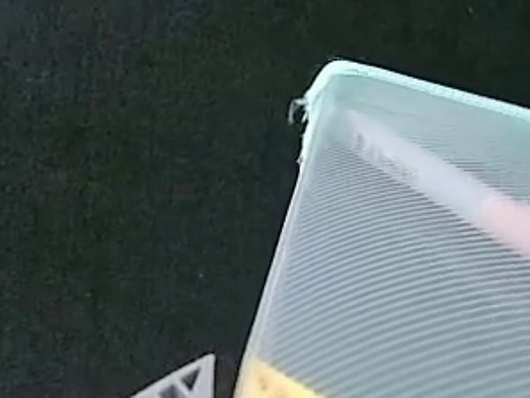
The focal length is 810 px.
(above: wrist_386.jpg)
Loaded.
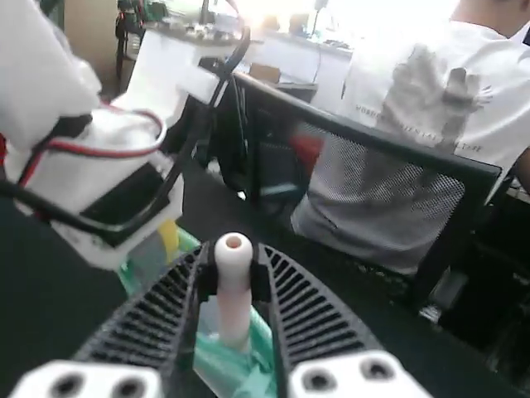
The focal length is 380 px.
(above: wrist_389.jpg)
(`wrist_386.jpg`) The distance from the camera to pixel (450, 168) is 23.6 centimeters.
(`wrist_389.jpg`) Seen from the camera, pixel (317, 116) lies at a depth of 57.4 centimeters.
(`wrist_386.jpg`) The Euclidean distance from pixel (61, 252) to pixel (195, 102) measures 6.5 centimeters.
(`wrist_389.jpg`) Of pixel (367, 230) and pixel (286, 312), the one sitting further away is pixel (367, 230).
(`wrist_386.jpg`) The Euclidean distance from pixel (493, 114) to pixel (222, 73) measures 9.0 centimeters.
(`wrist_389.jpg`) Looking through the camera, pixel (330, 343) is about 8.7 centimeters away.
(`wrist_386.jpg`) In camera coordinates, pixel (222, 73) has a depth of 26.9 centimeters.
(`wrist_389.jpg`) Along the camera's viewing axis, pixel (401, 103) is 58.5 centimeters out.
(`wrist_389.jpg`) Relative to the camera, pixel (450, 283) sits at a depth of 64.4 centimeters.
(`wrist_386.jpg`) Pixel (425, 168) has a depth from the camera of 23.5 centimeters.
